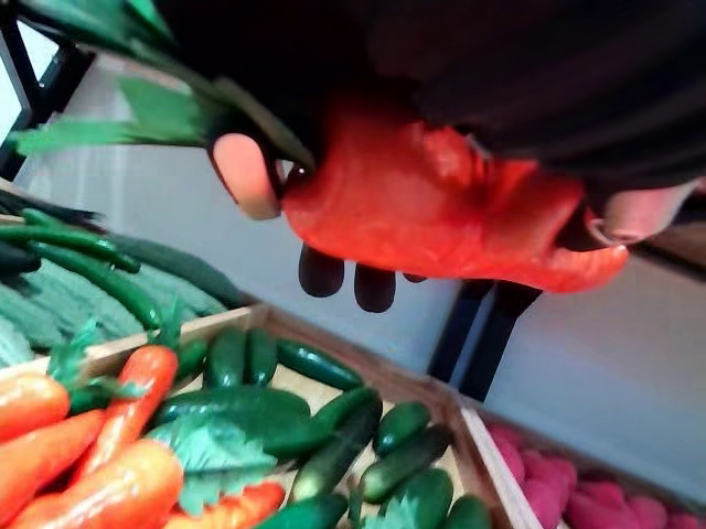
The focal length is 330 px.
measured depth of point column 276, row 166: 0.10 m.
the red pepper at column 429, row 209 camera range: 0.09 m.
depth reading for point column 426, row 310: 0.62 m.
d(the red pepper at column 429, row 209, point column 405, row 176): 0.01 m.
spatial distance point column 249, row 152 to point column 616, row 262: 0.12 m.
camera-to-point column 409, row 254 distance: 0.10 m.
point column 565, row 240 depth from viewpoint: 0.10 m.
